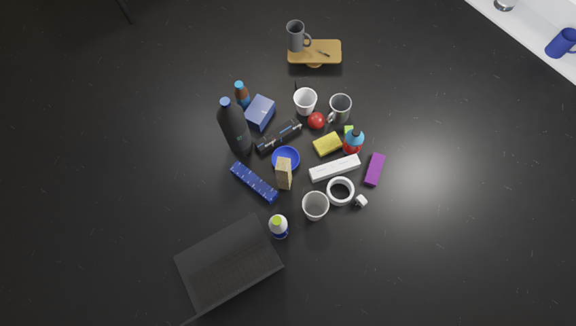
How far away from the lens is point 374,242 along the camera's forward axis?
3.765 ft

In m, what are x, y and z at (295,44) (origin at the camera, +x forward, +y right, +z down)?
(1.337, 0.028, -0.464)

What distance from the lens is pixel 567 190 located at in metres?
1.192

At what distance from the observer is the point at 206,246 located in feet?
3.774

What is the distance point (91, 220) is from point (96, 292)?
0.816ft

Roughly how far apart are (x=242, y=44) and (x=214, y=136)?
0.450m

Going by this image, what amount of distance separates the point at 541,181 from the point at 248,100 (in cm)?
109.1

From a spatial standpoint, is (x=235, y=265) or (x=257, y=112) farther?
(x=257, y=112)

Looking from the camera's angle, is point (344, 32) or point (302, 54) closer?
point (302, 54)

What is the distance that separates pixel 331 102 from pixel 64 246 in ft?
3.534

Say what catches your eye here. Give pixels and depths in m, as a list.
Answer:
- box (259, 112): 1.279 m
- charger (360, 202): 1.163 m
- bottle (234, 127): 1.077 m

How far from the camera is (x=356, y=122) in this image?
1320 mm

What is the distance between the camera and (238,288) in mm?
1096

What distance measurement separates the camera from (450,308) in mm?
1065

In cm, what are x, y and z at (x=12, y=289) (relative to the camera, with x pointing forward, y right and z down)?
(113.0, -91.0, 41.9)

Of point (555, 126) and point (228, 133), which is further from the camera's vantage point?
point (555, 126)

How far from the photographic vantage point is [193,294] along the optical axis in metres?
1.094

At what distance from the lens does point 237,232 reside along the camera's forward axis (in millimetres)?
1164
